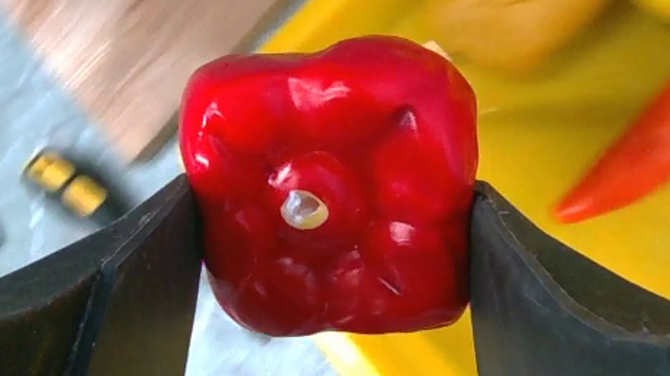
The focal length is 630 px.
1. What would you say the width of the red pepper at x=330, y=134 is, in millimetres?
~58 millimetres
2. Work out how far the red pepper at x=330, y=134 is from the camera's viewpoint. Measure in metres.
~0.128 metres
